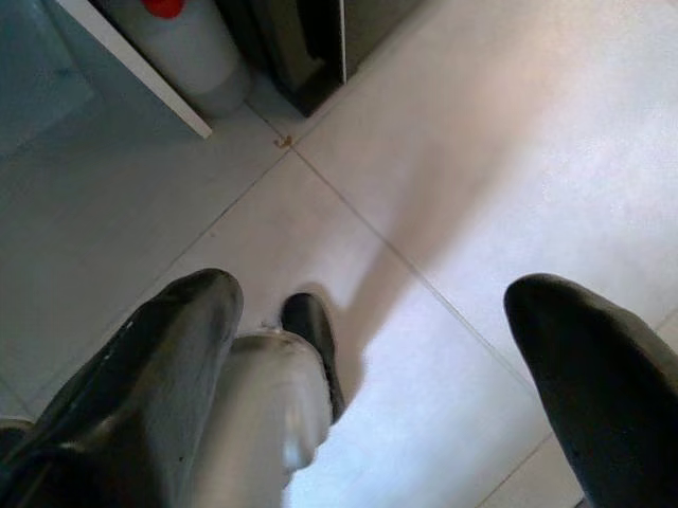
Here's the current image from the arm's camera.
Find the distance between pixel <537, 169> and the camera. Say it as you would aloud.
Sixty-three centimetres.

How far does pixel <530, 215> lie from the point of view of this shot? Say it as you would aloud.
Sixty-three centimetres.

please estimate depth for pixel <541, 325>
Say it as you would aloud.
Nine centimetres.

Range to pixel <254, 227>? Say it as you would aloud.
Sixty-five centimetres.

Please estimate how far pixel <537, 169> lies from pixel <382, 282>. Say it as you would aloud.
Twenty-nine centimetres.

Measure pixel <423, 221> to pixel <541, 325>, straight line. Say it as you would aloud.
Fifty-six centimetres.

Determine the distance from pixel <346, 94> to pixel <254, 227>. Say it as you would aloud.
Twenty-five centimetres.

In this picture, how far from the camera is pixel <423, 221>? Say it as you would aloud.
Sixty-four centimetres.

